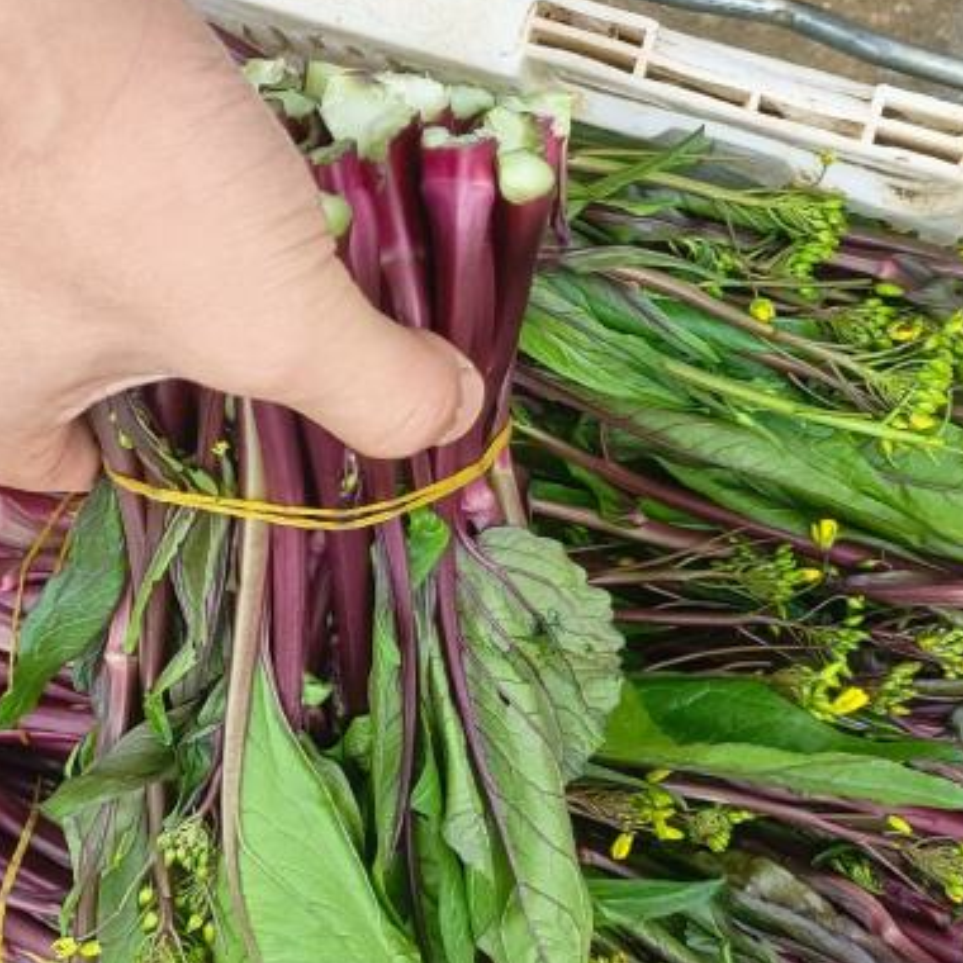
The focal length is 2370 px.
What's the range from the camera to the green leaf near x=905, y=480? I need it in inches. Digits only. 25.7
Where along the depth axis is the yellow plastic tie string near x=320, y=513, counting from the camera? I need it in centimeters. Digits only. 62.6
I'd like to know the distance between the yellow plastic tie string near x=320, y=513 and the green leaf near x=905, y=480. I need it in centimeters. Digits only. 16.2
